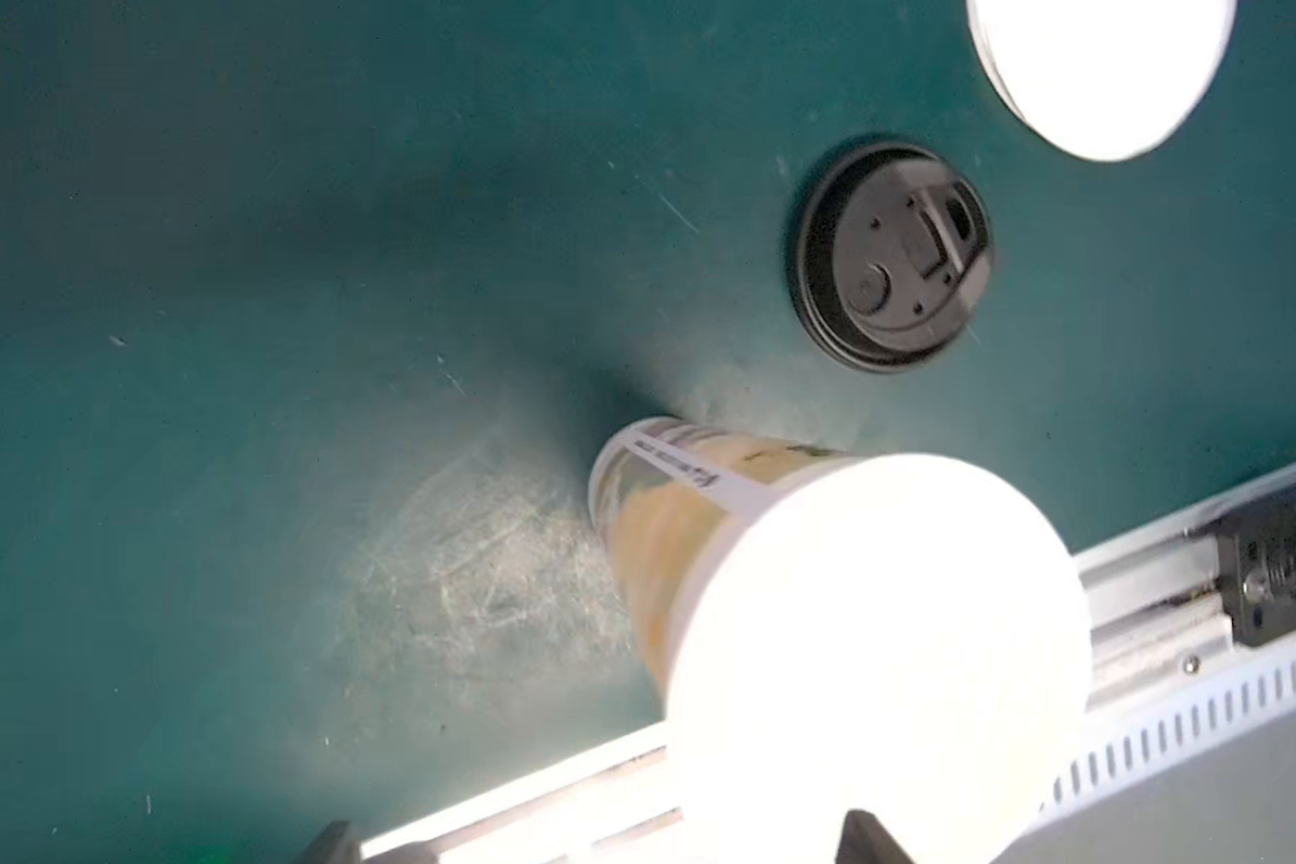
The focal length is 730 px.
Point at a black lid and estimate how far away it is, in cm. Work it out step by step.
Location: (890, 241)
Opposite edges: (805, 202), (971, 314)
Size in the image = √((971 − 805)² + (314 − 202)²) = 200 px
True size ≈ 8.4 cm
Depth = focal length × true size ÷ size in the image = 730 × 8.4 ÷ 200 = 30.7 cm
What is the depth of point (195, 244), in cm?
25.8
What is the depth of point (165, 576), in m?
0.271
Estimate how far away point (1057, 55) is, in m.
0.313
